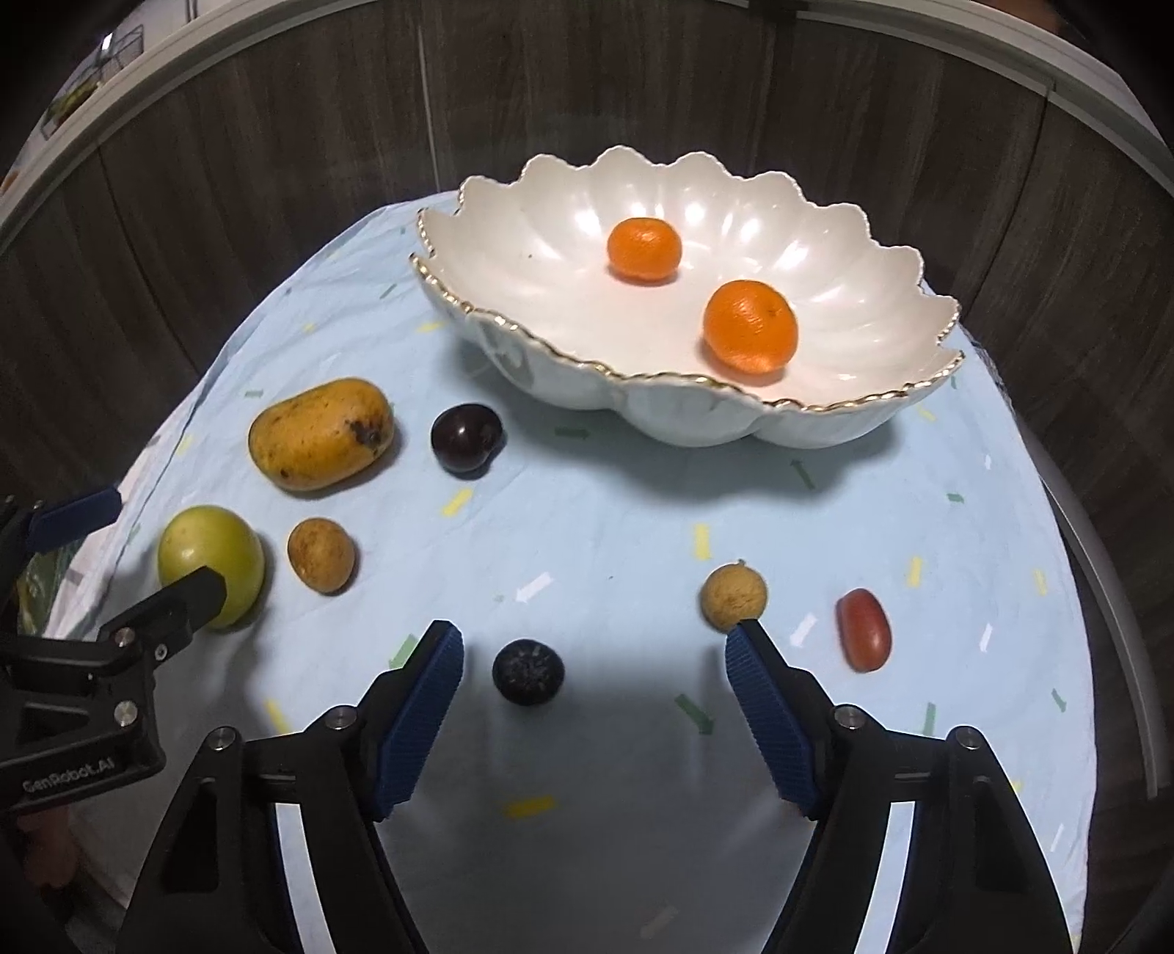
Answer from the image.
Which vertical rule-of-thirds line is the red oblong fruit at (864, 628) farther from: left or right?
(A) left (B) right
A
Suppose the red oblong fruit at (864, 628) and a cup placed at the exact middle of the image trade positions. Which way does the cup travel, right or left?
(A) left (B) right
B
